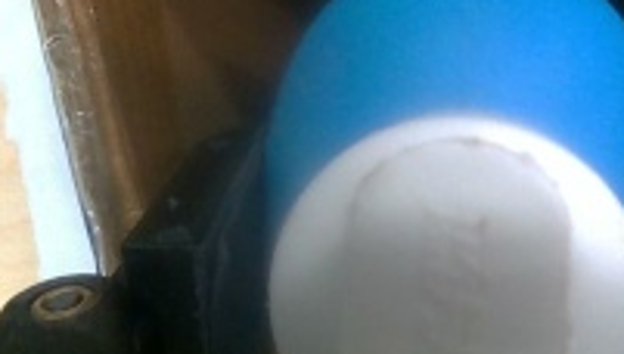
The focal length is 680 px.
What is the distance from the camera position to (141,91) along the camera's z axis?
0.325 feet

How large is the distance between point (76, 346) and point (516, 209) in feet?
0.148

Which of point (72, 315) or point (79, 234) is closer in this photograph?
point (72, 315)

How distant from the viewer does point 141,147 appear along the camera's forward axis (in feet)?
0.286

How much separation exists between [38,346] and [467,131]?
0.047 meters

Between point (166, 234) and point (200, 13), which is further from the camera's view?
point (200, 13)

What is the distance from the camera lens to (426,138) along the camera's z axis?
0.070 metres

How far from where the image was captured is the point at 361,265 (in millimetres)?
73

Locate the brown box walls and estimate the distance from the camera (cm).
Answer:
[113, 91], 9.7 cm

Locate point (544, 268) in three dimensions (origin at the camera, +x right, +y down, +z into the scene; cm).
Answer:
(2.5, 1.0, 6.9)

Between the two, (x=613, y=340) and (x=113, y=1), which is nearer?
(x=613, y=340)

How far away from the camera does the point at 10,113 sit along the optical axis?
0.293m

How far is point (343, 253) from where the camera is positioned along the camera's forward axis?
0.241 feet

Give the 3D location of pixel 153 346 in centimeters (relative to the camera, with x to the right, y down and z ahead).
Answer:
(-1.7, 1.8, 7.5)

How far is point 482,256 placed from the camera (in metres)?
0.070

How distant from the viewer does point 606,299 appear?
0.069 meters
